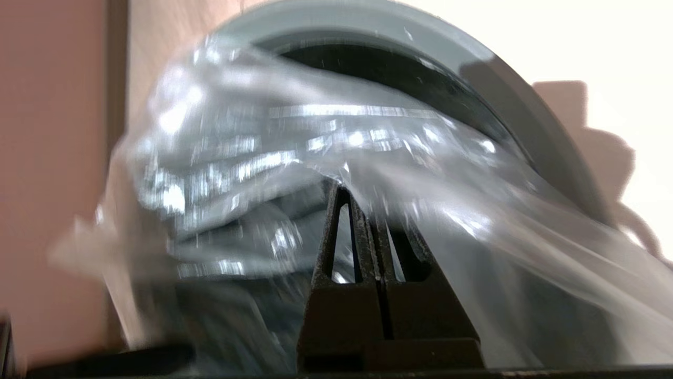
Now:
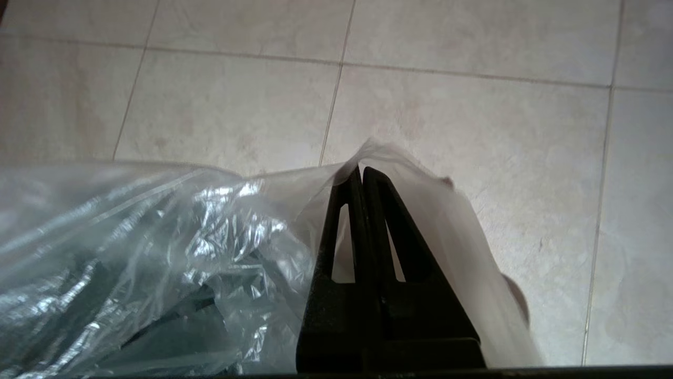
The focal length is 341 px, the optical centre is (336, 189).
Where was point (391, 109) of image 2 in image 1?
out of view
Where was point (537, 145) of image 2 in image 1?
out of view
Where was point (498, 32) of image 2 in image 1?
out of view
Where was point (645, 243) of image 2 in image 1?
out of view
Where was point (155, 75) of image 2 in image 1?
out of view
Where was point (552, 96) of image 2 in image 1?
out of view
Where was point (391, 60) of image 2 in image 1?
out of view
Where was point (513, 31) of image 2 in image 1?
out of view
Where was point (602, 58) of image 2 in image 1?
out of view
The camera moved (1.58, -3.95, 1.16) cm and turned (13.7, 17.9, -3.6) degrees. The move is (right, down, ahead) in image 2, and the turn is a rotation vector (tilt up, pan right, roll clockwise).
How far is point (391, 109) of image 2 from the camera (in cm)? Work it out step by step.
Same point in image 1: out of view, so can't triangulate
Depth by eye ≈ 38.3 cm
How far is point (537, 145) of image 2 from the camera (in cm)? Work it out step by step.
Same point in image 1: out of view, so can't triangulate
Depth by eye ≈ 33.9 cm
